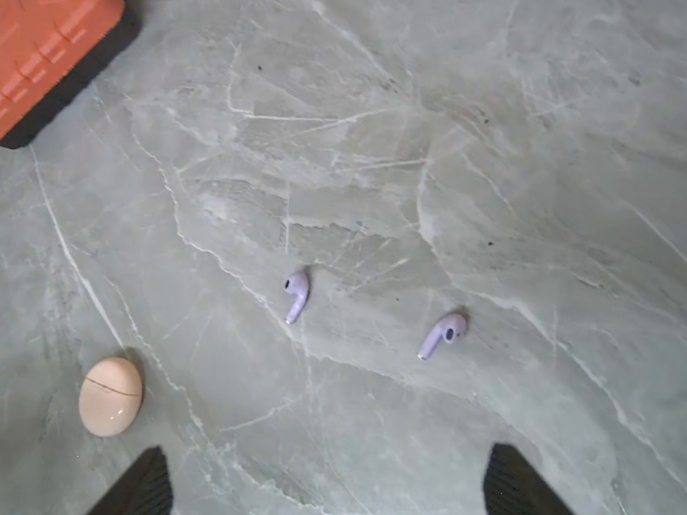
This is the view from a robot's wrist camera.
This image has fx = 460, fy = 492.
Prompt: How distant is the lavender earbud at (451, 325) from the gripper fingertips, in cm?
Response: 17.7cm

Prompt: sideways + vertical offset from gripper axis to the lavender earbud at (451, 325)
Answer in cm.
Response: right by 7.2cm; down by 7.9cm

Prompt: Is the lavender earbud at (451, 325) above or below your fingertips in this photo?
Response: above

